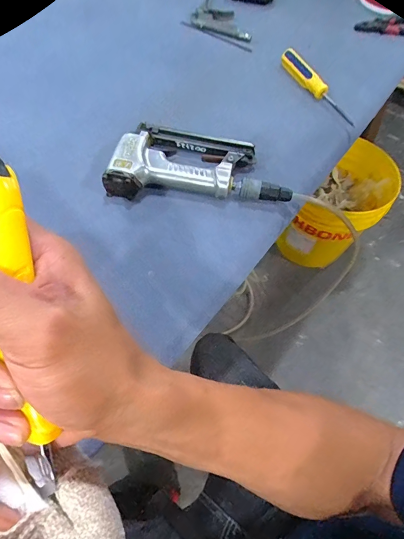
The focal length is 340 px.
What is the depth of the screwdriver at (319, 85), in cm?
58.9
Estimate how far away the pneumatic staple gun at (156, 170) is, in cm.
48.8
